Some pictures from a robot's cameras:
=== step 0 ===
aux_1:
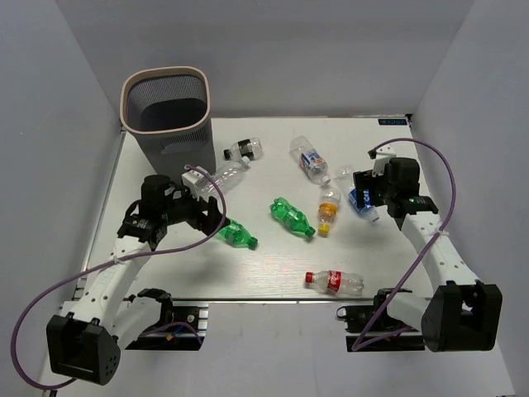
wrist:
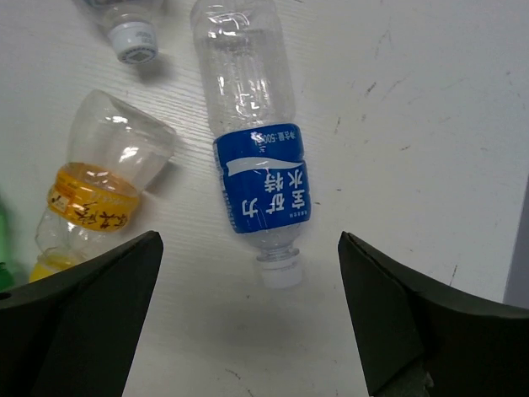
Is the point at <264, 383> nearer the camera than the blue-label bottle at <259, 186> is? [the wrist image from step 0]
No
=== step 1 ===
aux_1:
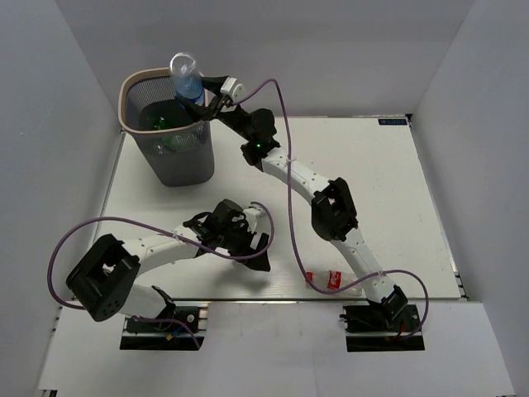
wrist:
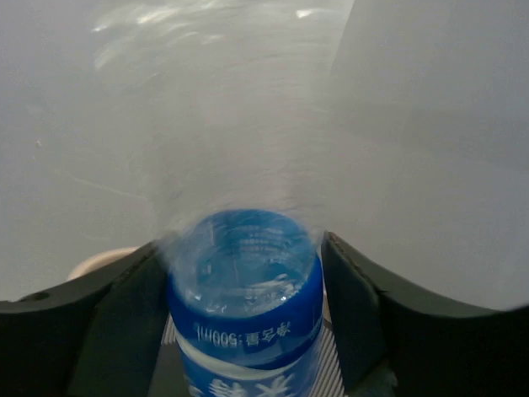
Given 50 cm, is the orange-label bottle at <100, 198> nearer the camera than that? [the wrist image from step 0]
Yes
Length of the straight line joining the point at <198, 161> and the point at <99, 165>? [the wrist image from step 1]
15 cm
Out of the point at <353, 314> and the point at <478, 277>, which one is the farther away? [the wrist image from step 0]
The point at <478, 277>
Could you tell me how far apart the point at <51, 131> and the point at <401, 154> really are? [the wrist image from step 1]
47 cm
